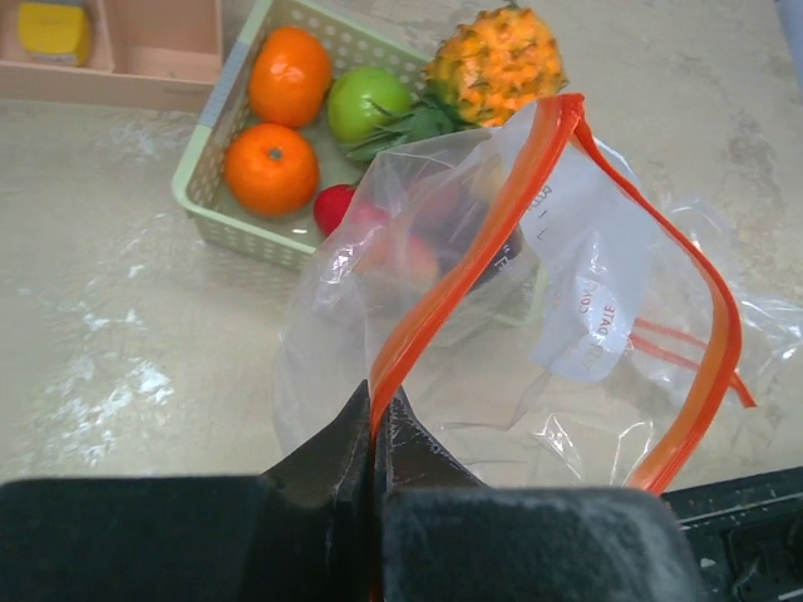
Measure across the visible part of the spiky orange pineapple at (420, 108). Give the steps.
Actual size ≈ 17.1 cm
Endpoints: (349, 150), (551, 33)
Size in pixels = √((551 − 349)² + (150 − 33)²) = 233 px
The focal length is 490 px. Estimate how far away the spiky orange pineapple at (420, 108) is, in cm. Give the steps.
Depth = focal length × actual size ÷ size in pixels = 490 × 17.1 ÷ 233 = 36.0 cm
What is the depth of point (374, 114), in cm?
39.9
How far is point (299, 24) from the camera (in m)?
0.413
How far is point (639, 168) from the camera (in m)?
0.585
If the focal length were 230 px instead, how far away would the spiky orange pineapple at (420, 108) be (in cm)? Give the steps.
Depth = focal length × actual size ÷ size in pixels = 230 × 17.1 ÷ 233 = 16.9 cm
